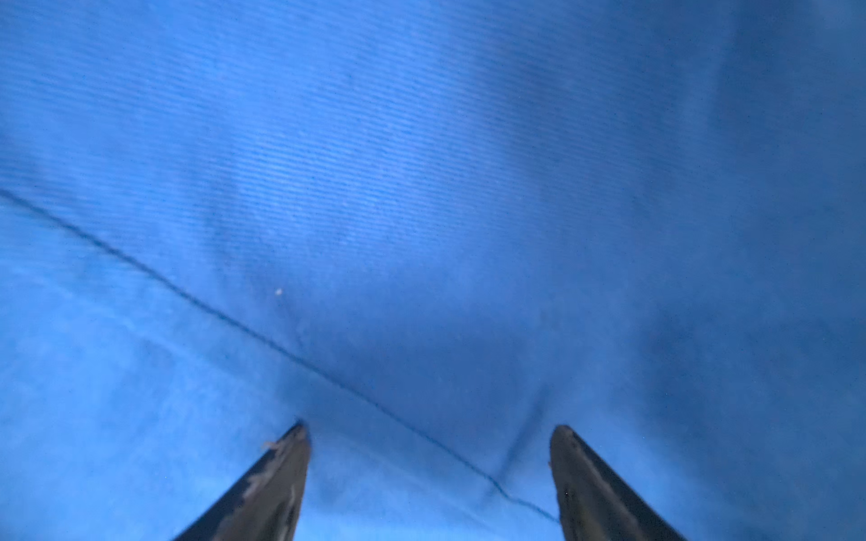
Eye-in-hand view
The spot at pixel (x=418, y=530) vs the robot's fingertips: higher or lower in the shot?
In the shot, the spot at pixel (x=418, y=530) appears lower than the robot's fingertips.
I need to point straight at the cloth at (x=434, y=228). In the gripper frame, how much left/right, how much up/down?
It's 1 millimeter to the right and 59 millimeters up.
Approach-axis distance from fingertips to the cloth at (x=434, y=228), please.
About 20 millimeters.
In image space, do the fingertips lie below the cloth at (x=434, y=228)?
Yes.
